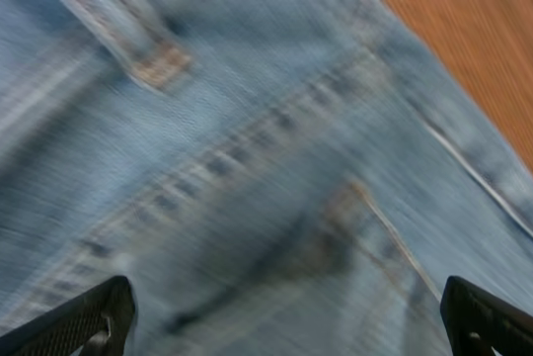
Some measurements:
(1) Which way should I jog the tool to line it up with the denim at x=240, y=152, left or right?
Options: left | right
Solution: left
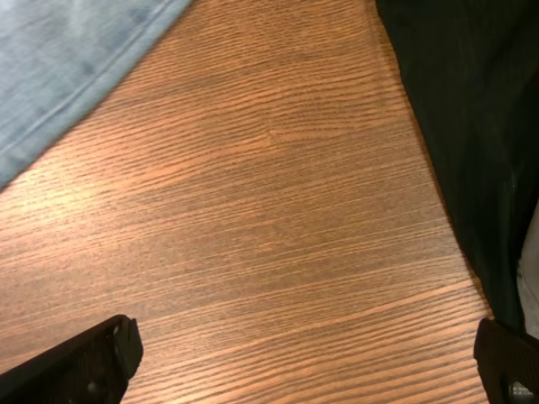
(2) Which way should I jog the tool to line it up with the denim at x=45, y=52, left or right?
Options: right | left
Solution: left
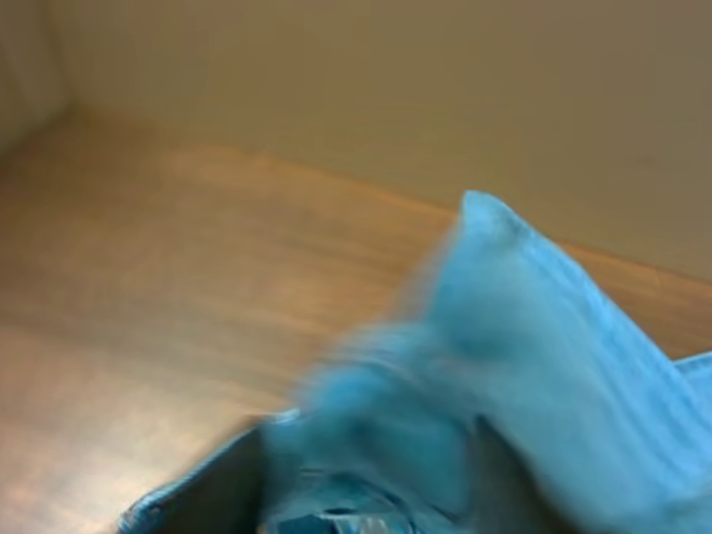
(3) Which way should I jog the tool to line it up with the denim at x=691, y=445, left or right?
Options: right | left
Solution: right
